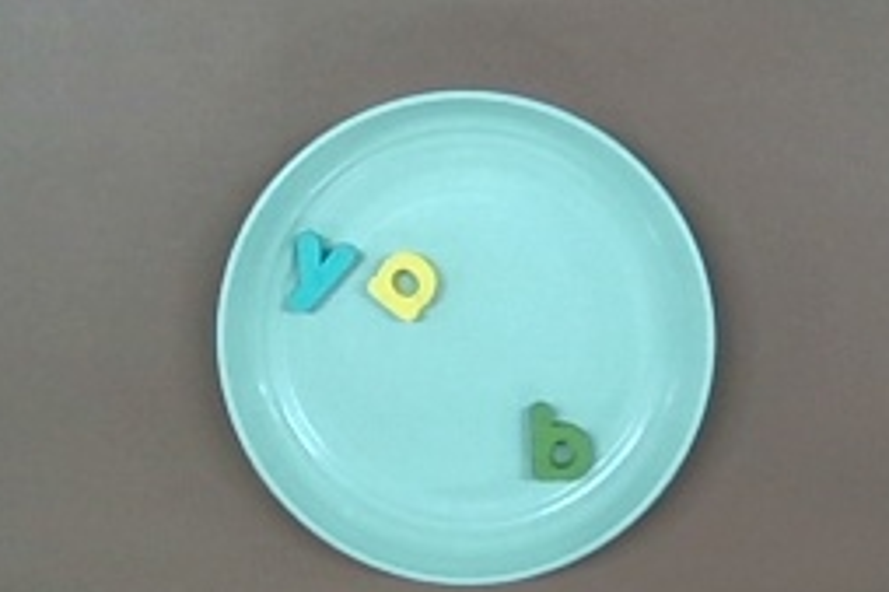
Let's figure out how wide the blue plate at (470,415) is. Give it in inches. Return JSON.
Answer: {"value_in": 7.8}
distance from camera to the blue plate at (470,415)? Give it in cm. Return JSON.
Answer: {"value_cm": 56.5}
